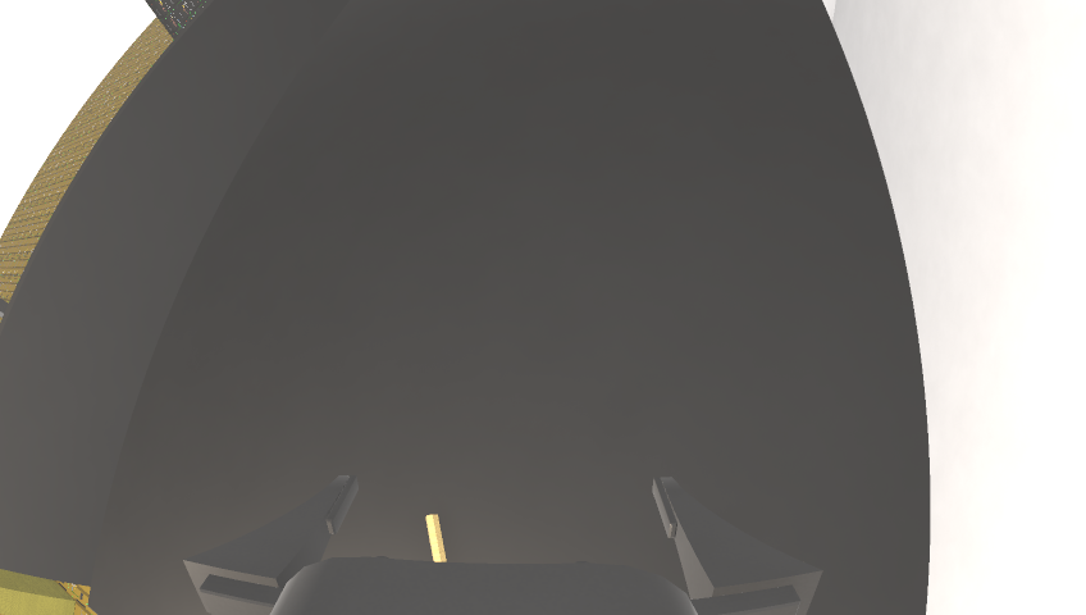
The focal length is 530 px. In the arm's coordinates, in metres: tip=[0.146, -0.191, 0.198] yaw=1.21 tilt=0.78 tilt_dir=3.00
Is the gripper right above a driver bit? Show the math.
Driver bit: pixel (436, 538)
Going straight down, the gripper lands at: (592, 534)
Offset right in the picture: about -0.107 m
Offset up in the picture: about -0.003 m
Picture right, in the arm's axes = (cos(yaw), sin(yaw)) = (cos(1.21), sin(1.21)) = (0.353, 0.936)
Picture up, in the arm's axes = (-sin(yaw), cos(yaw)) = (-0.936, 0.353)
Move = offset right * picture right + offset up * picture up = -0.107 * (0.353, 0.936) + (-0.003) * (-0.936, 0.353) = (-0.035, -0.101) m
New position = tip + move = (0.146, -0.191) + (-0.035, -0.101) = (0.111, -0.292) m
Length of the move = sqrt((-0.035)^2 + (-0.101)^2) = 0.107 m
Lined up (within 0.02 m)? 0.107 >= 0.02, so no
